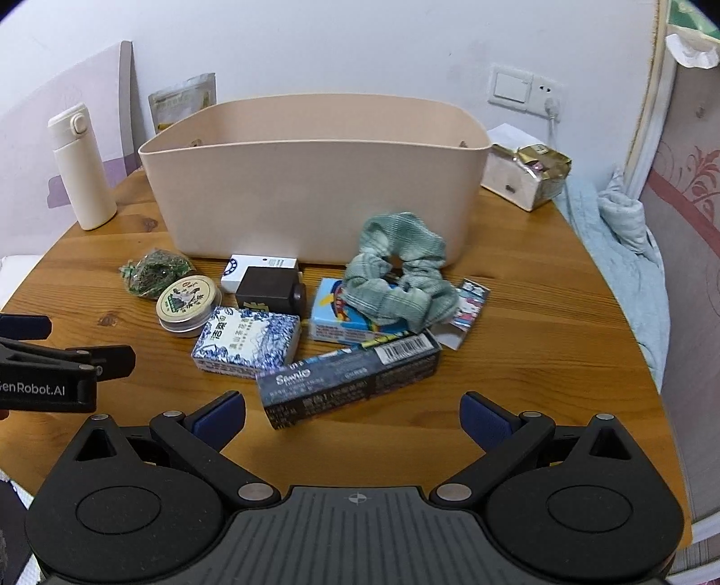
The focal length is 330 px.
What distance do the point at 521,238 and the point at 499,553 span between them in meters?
0.360

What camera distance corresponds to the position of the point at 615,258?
1.488ft

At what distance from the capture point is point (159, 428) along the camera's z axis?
7.5cm

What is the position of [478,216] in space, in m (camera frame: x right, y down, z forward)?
(0.139, -0.117, 0.365)

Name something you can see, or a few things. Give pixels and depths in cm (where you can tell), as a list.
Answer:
- beige plastic bin (310,198): 22.5 cm
- white box (257,265)
- round wooden table (540,359): 22.5 cm
- dark brown box (270,290): 22.3 cm
- foil-topped packet (527,175): 35.9 cm
- blue pack (333,319): 21.7 cm

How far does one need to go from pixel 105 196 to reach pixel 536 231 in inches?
22.28

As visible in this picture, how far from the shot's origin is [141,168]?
0.502 m

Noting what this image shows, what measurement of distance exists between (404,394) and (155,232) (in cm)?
33.3

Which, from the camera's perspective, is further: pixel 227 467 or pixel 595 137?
pixel 595 137

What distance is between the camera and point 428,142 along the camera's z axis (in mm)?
359

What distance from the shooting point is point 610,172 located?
590 mm

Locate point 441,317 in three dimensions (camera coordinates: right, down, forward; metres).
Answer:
(0.052, 0.001, 0.208)

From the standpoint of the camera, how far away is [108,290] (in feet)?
0.877

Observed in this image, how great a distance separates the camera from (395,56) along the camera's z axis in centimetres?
49.8

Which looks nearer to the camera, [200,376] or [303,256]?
[200,376]

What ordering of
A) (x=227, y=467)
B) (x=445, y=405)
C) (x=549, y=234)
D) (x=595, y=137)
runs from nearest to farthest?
(x=227, y=467) < (x=445, y=405) < (x=549, y=234) < (x=595, y=137)

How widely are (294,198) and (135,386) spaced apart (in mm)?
178

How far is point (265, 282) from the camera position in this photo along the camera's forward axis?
0.751 feet
